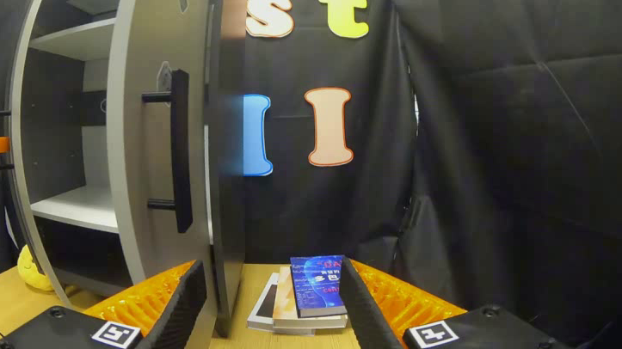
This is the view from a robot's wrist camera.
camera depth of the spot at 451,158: 82.8 centimeters
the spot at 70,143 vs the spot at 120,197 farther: the spot at 70,143
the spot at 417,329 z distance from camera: 7.7 centimeters
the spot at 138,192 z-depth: 18.0 centimeters
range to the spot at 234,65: 52.4 centimeters
